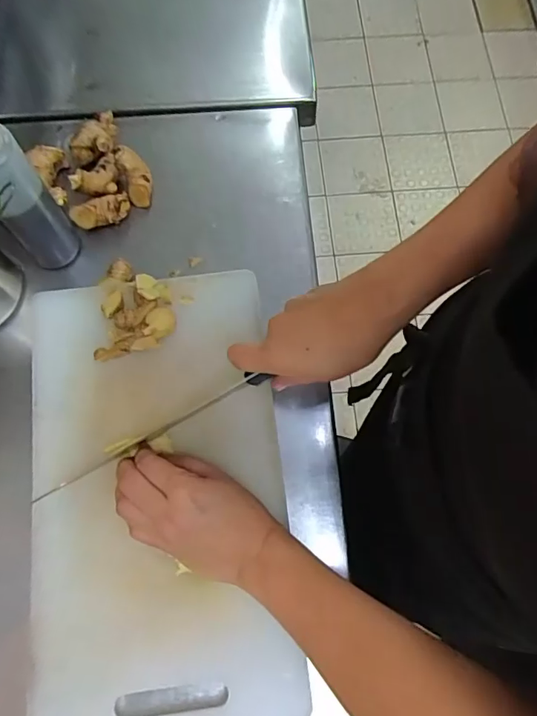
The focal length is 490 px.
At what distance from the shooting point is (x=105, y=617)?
0.39 meters

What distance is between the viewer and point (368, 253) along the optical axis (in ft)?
4.64

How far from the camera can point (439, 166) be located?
58.57 inches

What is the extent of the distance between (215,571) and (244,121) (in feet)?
1.48

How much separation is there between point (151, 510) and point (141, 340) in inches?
6.13

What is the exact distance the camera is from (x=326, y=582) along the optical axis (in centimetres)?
32.2

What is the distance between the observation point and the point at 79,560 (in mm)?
394

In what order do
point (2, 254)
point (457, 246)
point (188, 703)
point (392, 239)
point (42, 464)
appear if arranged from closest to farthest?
point (457, 246)
point (188, 703)
point (42, 464)
point (2, 254)
point (392, 239)

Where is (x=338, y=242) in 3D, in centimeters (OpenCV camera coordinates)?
(20.2, -33.5, 141.5)

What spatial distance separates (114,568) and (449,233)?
0.36 metres

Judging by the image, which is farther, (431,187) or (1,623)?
(431,187)

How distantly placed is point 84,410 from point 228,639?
0.22 m

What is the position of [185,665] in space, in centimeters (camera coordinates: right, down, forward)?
(-6.4, 23.6, 37.5)

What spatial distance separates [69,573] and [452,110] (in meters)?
1.66

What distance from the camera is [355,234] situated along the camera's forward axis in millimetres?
1425

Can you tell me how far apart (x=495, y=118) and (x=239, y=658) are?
1.67 m

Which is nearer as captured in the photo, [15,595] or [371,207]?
[15,595]

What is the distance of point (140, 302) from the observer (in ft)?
1.44

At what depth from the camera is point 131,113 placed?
536 millimetres

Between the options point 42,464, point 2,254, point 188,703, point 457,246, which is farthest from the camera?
point 2,254

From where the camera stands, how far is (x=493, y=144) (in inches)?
59.03

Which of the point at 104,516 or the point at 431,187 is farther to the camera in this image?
the point at 431,187

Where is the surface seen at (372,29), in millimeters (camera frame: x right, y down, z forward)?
(343, -1084, 1615)
